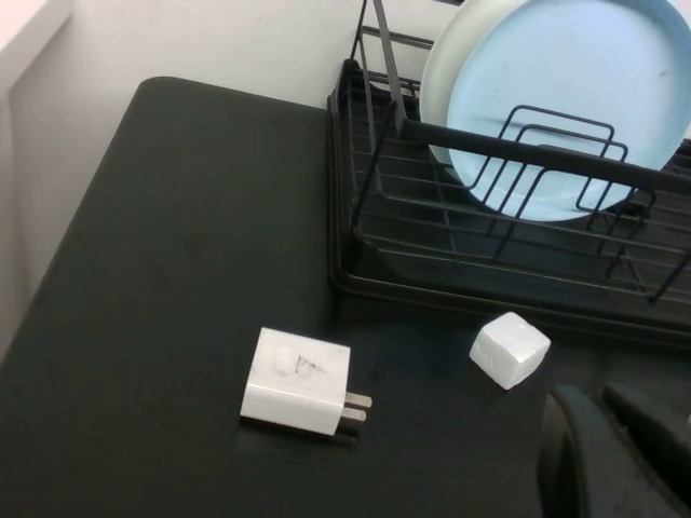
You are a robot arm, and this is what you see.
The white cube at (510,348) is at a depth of 42.3 cm.
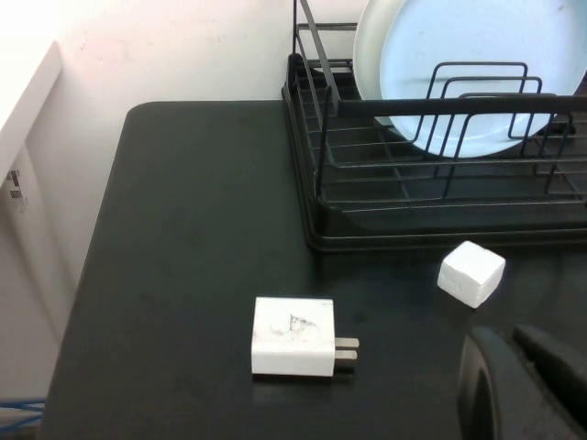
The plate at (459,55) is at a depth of 54.3 cm.
